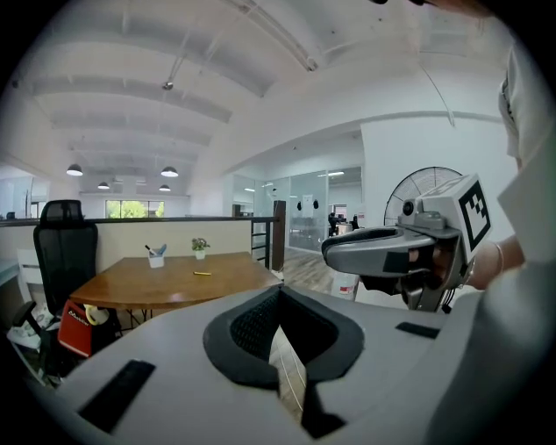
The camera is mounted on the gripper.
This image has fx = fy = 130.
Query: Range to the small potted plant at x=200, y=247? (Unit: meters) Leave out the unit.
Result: 0.82
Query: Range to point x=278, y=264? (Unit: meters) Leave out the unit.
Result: 2.14
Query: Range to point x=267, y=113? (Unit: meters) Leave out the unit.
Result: 2.11
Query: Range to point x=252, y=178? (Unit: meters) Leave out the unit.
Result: 4.53
